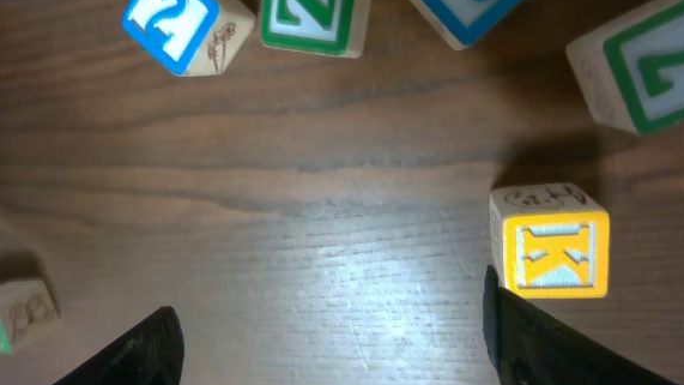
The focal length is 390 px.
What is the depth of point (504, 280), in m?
0.131
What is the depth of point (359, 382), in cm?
19.6
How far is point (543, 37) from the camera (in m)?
0.134
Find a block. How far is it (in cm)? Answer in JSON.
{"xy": [549, 224], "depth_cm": 12.2}
